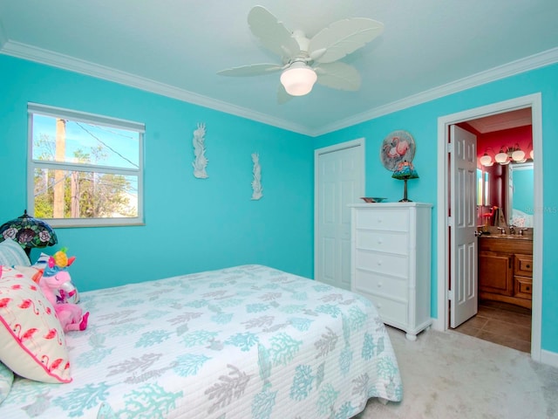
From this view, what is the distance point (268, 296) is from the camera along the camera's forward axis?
1638mm

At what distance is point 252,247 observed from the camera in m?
3.26

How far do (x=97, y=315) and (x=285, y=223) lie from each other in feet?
8.32

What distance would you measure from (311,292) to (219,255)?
1.55 m

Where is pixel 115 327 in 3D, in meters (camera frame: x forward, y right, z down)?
(1.21, -0.76, 0.55)

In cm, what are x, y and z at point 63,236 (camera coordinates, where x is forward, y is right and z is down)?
(211, -176, 22)

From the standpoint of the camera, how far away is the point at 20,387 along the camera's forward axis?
776 mm

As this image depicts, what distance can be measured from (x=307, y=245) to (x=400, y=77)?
2429 mm

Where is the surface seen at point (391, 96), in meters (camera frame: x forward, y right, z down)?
(2.76, 1.19, -1.20)

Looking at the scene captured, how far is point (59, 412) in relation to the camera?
0.70 m

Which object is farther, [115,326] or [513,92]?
[513,92]

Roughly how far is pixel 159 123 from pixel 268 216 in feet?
5.46

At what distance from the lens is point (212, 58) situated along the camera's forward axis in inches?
82.5

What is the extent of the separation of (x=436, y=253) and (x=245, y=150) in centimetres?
241

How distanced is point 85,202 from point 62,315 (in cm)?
151

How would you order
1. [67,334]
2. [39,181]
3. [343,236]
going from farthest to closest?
[343,236] > [39,181] > [67,334]

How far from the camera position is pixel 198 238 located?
9.23 feet

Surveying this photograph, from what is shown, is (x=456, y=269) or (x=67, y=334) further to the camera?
(x=456, y=269)

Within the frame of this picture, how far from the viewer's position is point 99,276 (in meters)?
2.23

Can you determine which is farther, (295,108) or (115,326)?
(295,108)

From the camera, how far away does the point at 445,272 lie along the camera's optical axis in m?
2.61

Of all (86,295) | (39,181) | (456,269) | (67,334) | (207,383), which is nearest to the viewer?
(207,383)

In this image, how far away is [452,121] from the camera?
100.0 inches
